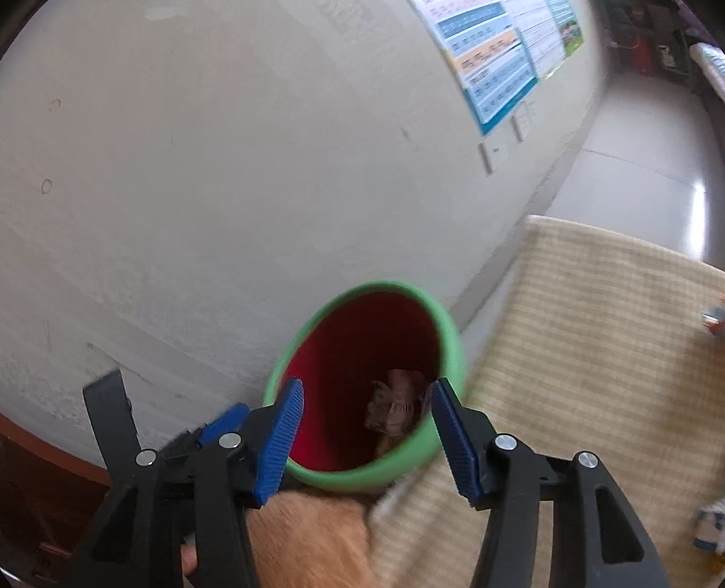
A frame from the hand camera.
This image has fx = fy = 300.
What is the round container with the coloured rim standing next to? It is standing next to a pale, scuffed wall.
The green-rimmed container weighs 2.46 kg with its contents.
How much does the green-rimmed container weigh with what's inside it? It weighs 2.46 kg with its contents.
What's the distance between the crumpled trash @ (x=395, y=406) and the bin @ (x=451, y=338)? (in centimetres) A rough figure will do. 24 cm.
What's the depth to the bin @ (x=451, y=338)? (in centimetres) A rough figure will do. 27 cm.
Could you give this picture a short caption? A robot gripper reaches over a woven mat towards a green-rimmed red bin beside a wall.
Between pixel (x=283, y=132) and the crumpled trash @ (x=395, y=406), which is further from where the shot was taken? The crumpled trash @ (x=395, y=406).
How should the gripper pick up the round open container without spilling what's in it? Grip the rim gently and keep it upright.
